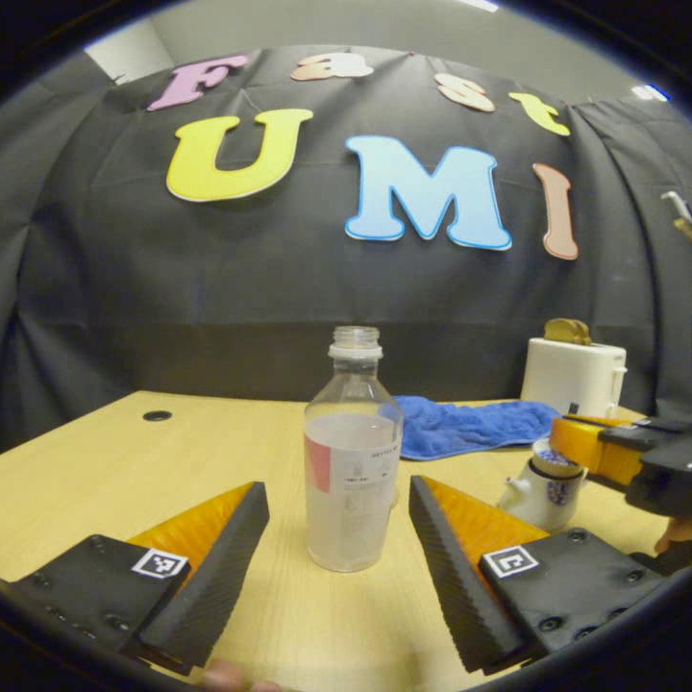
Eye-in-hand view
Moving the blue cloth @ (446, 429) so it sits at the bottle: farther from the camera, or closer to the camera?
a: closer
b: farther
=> a
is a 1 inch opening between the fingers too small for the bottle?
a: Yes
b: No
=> a
